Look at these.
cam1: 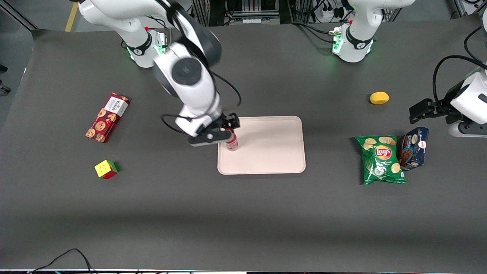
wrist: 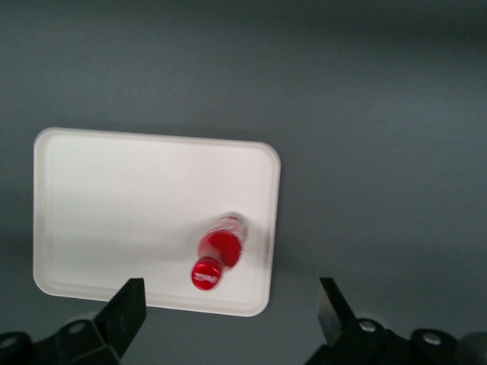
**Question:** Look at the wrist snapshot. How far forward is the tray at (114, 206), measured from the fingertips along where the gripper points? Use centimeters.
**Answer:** Something like 27.9 cm.

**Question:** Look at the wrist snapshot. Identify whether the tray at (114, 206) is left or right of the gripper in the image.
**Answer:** I'm going with left.

